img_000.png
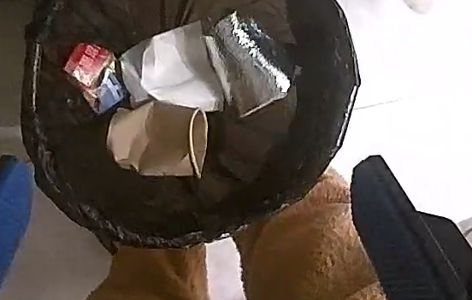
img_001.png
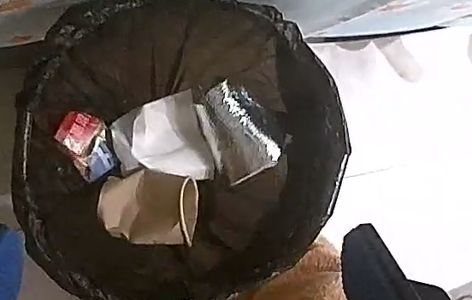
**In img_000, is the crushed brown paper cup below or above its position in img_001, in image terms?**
above

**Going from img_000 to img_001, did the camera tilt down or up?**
up

